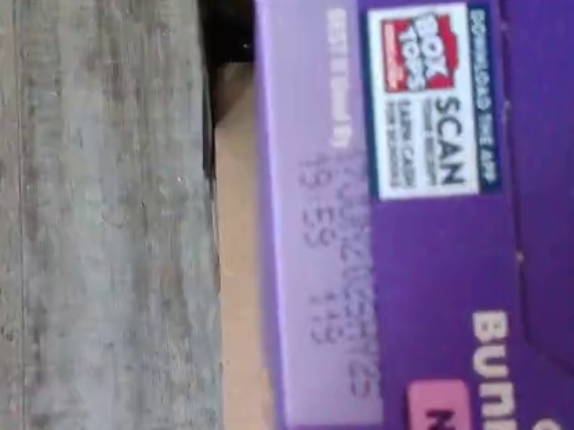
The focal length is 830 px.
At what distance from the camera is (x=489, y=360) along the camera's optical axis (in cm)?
10.3

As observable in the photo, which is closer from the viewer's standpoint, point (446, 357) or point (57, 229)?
point (446, 357)

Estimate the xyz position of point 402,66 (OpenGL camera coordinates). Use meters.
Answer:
(0.015, 0.019, -0.107)

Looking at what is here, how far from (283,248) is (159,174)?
283 mm

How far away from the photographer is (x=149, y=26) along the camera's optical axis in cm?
39.0

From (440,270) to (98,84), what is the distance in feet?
1.00

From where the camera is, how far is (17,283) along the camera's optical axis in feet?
1.21

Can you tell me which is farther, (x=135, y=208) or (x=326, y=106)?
(x=135, y=208)

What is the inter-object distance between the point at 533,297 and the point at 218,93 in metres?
0.22

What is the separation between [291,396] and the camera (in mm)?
104

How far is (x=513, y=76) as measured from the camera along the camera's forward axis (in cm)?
10.8

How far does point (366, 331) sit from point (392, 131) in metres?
0.03

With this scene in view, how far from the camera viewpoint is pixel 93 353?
36.8 cm

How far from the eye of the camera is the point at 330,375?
0.10 m

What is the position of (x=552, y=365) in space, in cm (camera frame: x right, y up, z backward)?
(3.2, -1.8, -10.4)

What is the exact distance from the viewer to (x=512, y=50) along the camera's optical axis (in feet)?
0.35

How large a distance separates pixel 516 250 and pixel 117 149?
0.976ft

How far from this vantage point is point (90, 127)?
1.250 feet

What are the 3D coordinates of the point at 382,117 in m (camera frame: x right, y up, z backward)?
(0.012, 0.012, -0.107)

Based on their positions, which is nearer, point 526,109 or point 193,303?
point 526,109

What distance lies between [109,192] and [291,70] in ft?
0.93
